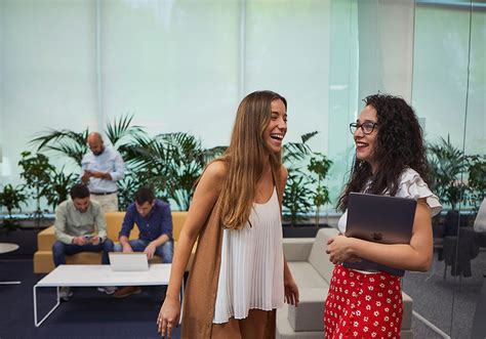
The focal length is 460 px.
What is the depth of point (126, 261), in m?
4.188
